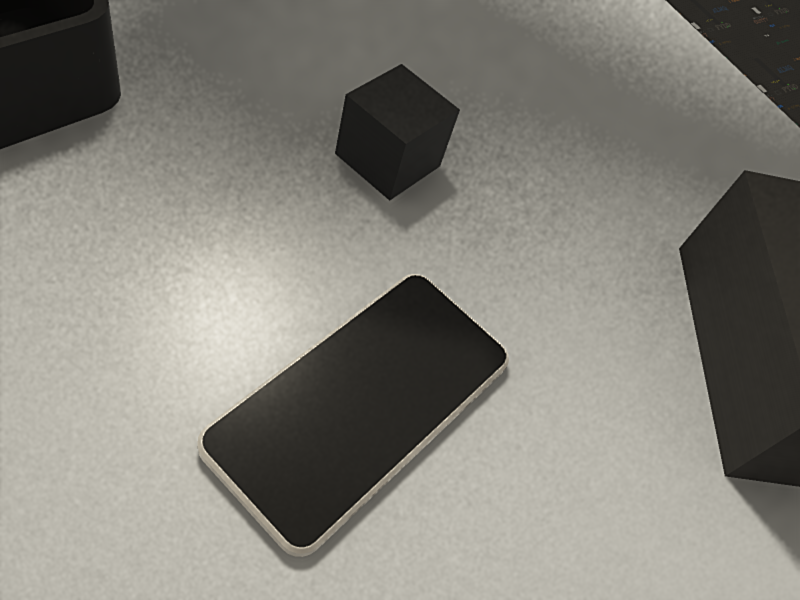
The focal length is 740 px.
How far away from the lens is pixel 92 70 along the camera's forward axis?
391 millimetres

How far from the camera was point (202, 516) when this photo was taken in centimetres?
30.6

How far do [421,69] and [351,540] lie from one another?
316 millimetres

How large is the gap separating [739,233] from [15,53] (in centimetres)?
37.4

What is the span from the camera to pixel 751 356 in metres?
0.362

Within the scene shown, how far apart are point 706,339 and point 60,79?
1.211 feet

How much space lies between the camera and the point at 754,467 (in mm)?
357

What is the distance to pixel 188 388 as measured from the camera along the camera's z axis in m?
0.336

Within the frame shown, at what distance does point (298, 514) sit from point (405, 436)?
0.060 meters

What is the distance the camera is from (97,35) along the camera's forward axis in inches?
14.89

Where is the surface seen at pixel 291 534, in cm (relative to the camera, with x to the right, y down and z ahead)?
(-4.4, 9.6, 30.1)

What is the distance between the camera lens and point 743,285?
37.8cm

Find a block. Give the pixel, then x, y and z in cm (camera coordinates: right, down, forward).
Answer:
[395,130], at (-0.2, -9.0, 39.1)

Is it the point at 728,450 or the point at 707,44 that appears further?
the point at 707,44

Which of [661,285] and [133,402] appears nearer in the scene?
[133,402]

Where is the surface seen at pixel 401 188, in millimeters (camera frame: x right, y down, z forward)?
(1, -64, 425)

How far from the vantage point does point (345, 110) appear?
0.406 m
